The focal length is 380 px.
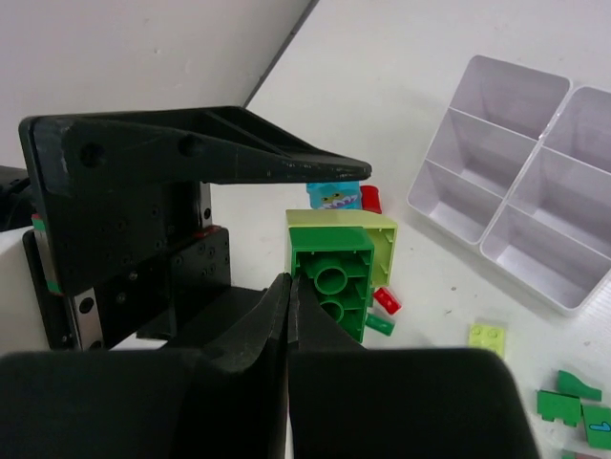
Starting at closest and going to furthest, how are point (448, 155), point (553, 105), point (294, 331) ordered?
point (294, 331), point (553, 105), point (448, 155)

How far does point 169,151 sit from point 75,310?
72mm

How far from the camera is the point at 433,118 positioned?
0.508m

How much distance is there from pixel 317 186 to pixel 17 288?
31.0 cm

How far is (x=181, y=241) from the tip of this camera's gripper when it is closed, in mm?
74

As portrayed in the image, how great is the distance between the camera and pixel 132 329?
0.175 metres

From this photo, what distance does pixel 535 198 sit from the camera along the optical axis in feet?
1.234

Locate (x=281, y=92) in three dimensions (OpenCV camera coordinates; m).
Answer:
(-0.049, -0.261, 0.703)

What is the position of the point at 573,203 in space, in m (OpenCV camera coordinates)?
(0.263, -0.029, 0.369)

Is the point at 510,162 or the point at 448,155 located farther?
the point at 448,155

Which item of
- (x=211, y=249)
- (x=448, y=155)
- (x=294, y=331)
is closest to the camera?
(x=294, y=331)

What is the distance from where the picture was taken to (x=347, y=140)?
22.82 inches

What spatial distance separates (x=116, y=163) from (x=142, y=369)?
0.351 ft

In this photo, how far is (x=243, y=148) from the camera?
0.146m

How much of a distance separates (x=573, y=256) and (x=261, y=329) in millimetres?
352

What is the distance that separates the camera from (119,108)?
0.686 metres

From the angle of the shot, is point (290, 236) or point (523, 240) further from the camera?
point (523, 240)

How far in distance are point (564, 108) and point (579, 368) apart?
0.770ft

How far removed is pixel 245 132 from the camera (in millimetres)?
170

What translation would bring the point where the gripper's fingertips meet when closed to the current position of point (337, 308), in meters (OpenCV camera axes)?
(0.017, 0.011, 0.001)

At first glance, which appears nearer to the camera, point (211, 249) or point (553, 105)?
point (211, 249)

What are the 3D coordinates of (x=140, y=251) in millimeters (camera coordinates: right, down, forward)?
(-71, 8, 159)

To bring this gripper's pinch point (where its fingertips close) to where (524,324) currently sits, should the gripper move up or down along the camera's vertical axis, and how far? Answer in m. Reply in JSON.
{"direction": "down", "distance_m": 0.075}

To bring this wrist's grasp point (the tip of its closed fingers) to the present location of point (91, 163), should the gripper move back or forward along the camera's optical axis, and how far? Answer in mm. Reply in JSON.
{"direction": "back", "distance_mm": 31}

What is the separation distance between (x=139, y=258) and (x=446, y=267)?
368 millimetres

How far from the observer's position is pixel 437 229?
1.510 feet

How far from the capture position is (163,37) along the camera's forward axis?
672mm
